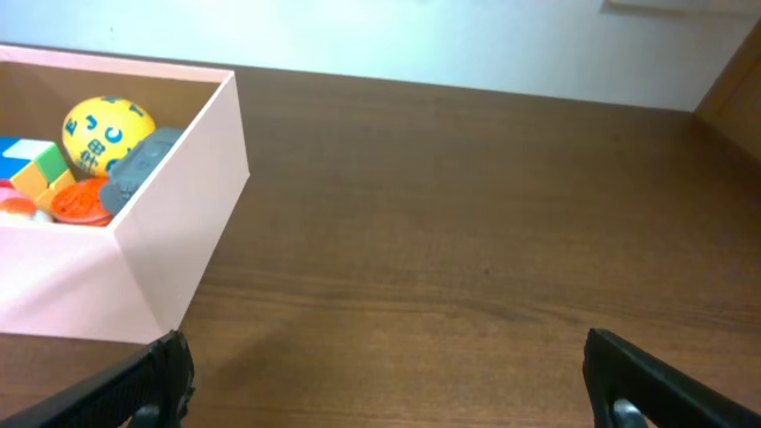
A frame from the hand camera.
end effector tip to the colourful puzzle cube distance: 324 millimetres
jaw tips to the orange disc at pixel (x=75, y=207) forward along the approach axis: 186 millimetres
sideways alignment to the orange disc at pixel (x=75, y=207): left by 225 millimetres
